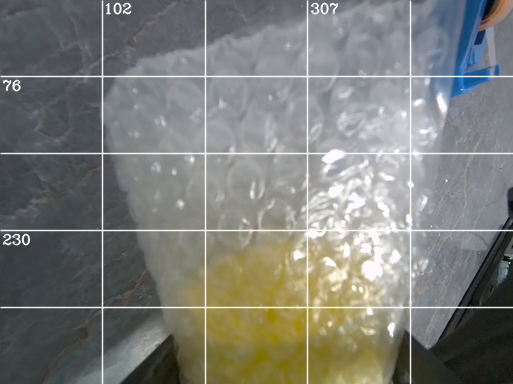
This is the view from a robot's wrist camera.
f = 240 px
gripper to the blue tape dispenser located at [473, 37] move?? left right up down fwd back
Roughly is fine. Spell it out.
Right by seventeen centimetres / up by eleven centimetres / forward by nineteen centimetres.

